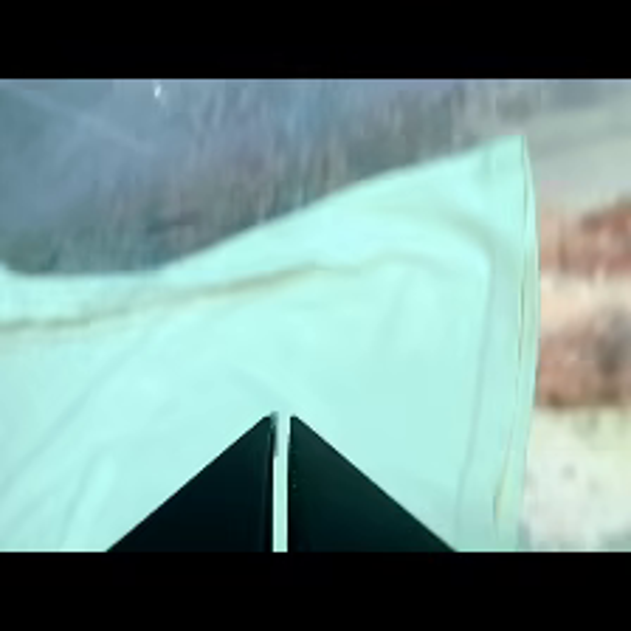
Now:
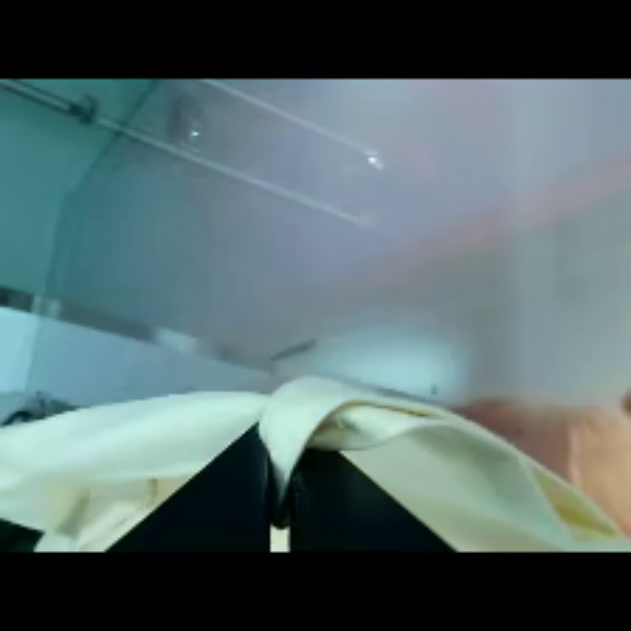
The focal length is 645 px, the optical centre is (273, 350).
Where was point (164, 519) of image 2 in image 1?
on the gripper
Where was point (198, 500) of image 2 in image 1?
on the gripper
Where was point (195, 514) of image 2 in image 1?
on the gripper
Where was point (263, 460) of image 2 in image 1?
on the gripper
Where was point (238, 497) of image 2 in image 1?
on the gripper
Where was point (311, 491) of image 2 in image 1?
on the gripper
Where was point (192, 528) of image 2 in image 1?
on the gripper
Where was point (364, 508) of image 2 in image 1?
on the gripper
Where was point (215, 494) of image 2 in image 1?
on the gripper
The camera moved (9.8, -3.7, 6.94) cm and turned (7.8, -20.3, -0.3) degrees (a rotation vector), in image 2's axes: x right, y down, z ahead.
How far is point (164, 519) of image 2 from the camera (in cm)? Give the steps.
Same point in image 1: it moves with the camera, so can't triangulate
Estimated depth ≈ 10.9 cm
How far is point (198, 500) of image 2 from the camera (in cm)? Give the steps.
Same point in image 1: it moves with the camera, so can't triangulate
Estimated depth ≈ 11.6 cm
